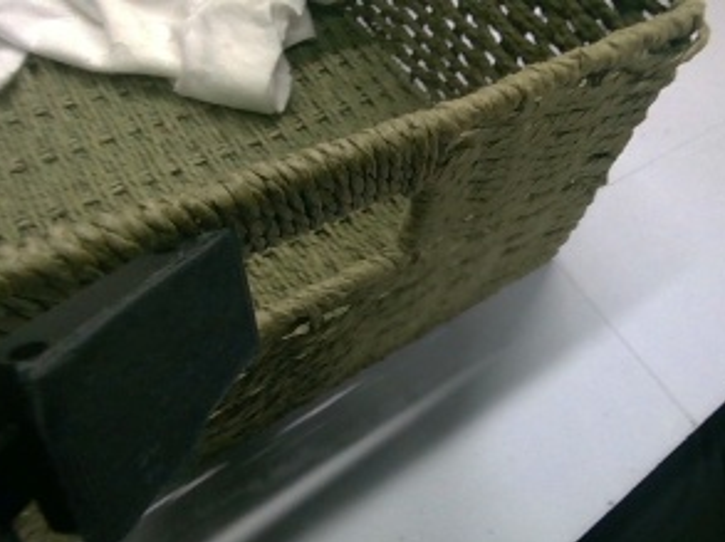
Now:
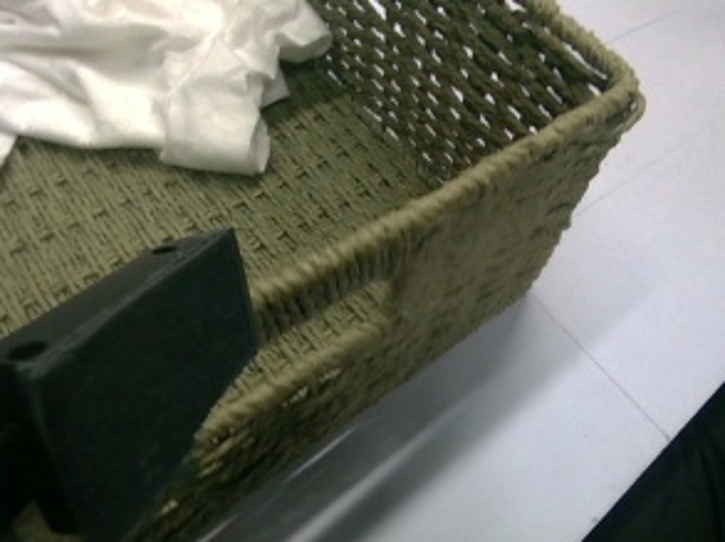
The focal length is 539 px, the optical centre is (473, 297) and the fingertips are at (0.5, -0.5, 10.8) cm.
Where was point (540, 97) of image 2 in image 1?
[587, 31]
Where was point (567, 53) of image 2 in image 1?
out of view
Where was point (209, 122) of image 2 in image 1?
[228, 52]
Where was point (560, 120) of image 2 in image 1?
[615, 35]
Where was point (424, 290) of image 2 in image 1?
[445, 225]
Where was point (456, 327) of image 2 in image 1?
[475, 283]
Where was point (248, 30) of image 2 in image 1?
out of view
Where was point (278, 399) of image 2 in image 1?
[276, 329]
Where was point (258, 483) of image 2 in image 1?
[250, 431]
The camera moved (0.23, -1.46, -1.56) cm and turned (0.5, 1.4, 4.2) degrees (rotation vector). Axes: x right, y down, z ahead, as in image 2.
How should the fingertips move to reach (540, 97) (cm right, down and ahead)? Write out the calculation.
Match in image 1: (587, 31)
Lens distortion: small
With the camera's turn undone = (587, 31) rotated by (-0.5, -1.4, -4.2) degrees = (553, 31)
Shift in y = 31 - 97 = -66 px
Pixels from centre = 31 - 297 = -266 px
Depth = (focal length × move down - pixels from centre × move ahead) / shift = (539 × (-1.46) - (-266) × (-1.56)) / (-66) = (-786.94 - 414.96) / (-66) = -1201.9 / (-66) = 18.2 cm
Right of the camera = (x - centre x) × depth / focal length = (540 - 473) × 18.2 / 539 = 2.3 cm
Down from the camera = (y - centre y) × depth / focal length = (97 - 297) × 18.2 / 539 = -6.8 cm
From the fingertips = (right, down, depth) - fingertips = (2.3, -6.8, 18.2) - (0.5, -0.5, 10.8) = (1.8, -6.3, 7.4) cm
Between the fingers? no
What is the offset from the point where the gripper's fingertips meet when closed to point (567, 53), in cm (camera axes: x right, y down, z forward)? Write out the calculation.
Match in image 1: out of view, so can't triangulate
Depth by eye ≈ 16.1 cm
Right of the camera = (x - centre x) × depth / focal length = (567 - 473) × 16.1 / 539 = 2.8 cm
Down from the camera = (y - centre y) × depth / focal length = (53 - 297) × 16.1 / 539 = -7.3 cm
From the fingertips = (right, down, depth) - fingertips = (2.8, -7.3, 16.1) - (0.5, -0.5, 10.8) = (2.3, -6.8, 5.3) cm
Between the fingers? no
